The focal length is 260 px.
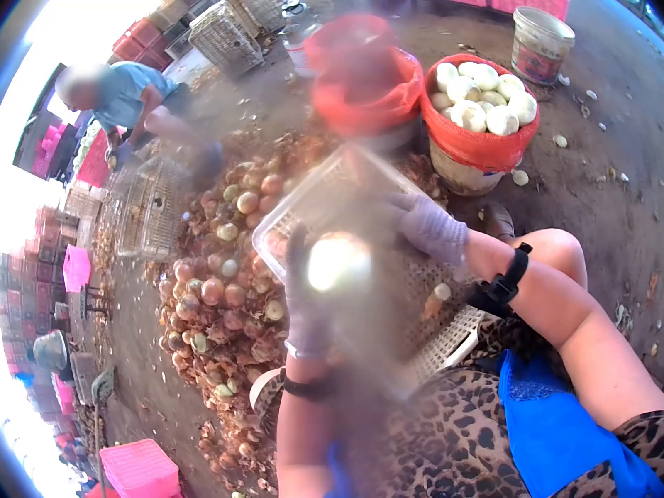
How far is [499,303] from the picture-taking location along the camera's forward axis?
0.286m

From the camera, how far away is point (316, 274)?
1.000ft

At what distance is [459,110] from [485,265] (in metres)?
0.400

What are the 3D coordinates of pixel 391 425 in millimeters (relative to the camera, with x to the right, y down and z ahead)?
(68, 214, 248)

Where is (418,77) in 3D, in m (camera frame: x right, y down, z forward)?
(0.199, -0.421, 0.492)

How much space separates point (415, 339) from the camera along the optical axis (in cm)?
68.7

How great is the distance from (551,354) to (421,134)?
27.25 inches

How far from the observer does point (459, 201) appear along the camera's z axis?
0.748 meters

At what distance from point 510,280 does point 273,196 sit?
34.85 inches

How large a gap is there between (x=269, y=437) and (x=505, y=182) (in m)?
0.999

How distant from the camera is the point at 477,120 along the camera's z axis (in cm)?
44.0

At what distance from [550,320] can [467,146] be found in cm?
39.9

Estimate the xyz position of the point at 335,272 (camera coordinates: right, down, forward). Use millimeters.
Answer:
(4, 27, 291)

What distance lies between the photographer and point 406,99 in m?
0.507

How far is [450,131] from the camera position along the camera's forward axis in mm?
464

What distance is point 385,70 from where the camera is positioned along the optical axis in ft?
2.060

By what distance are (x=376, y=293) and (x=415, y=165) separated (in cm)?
43.0

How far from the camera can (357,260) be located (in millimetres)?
297
